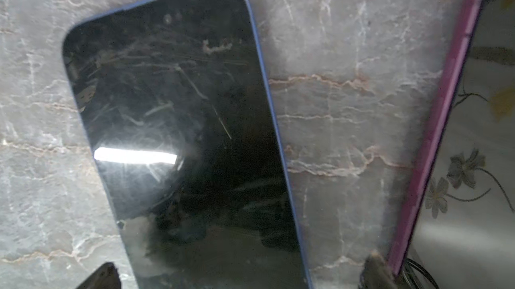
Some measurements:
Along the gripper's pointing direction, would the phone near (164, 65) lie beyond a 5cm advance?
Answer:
no
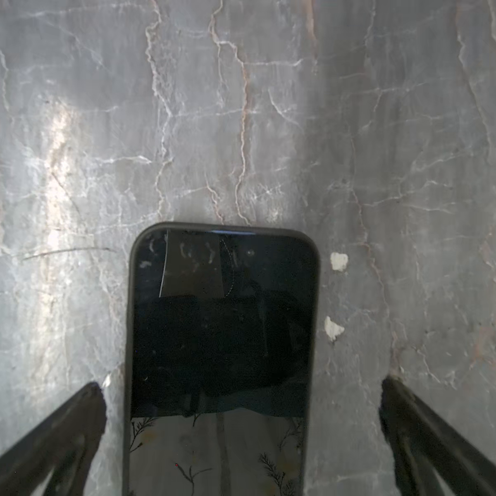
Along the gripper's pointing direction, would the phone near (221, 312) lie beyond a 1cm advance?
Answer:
yes
